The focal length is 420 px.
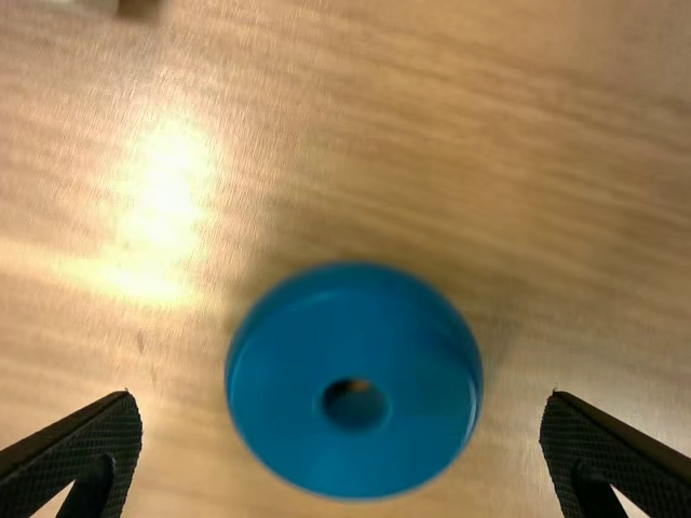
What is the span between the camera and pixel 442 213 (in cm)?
10.7

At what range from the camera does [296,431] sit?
0.107 m

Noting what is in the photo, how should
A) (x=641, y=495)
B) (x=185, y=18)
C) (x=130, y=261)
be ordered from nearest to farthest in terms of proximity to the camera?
(x=641, y=495)
(x=185, y=18)
(x=130, y=261)

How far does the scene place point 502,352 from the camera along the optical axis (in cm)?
11.9

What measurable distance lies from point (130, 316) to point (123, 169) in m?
0.043

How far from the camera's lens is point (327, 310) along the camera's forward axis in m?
0.096

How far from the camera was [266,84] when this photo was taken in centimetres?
10.0

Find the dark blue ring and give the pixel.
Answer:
(285, 404)

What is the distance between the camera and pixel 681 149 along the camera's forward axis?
0.099m

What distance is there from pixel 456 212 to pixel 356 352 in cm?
4.3

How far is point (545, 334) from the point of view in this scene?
0.116m

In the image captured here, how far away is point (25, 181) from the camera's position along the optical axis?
111 mm

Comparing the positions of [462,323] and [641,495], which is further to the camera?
[462,323]

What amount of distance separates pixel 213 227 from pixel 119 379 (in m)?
0.060

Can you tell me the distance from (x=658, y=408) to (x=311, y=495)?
11.0 centimetres

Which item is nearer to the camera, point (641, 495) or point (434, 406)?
point (641, 495)

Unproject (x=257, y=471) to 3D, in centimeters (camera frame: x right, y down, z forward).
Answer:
(-2.7, 7.0, 13.8)

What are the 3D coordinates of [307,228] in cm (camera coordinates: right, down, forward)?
(-0.8, -0.9, 11.1)
